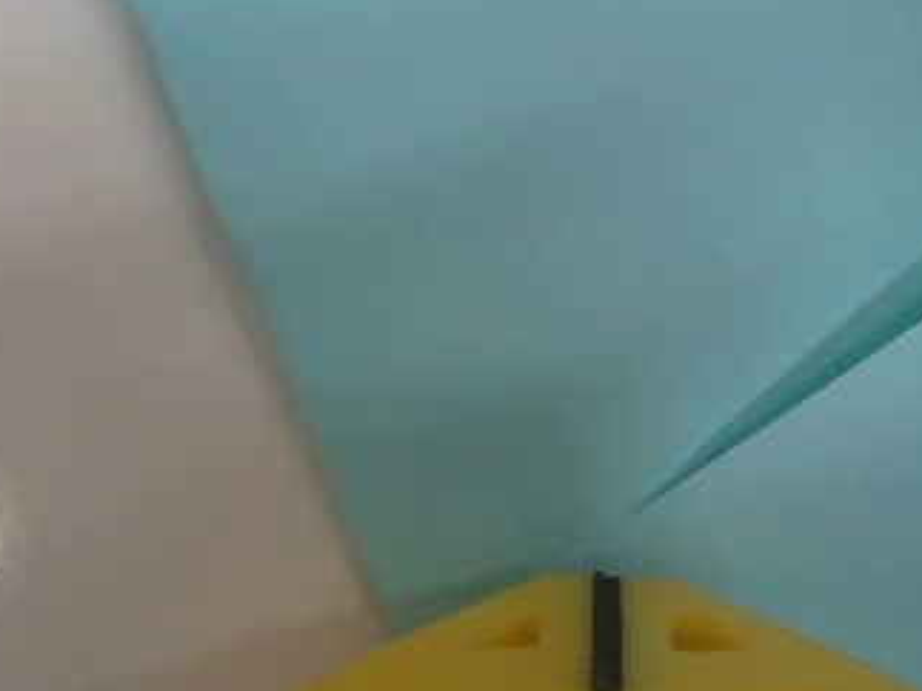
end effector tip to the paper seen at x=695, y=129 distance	46 millimeters
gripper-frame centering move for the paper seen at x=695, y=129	8 millimeters to the right; 33 millimeters up
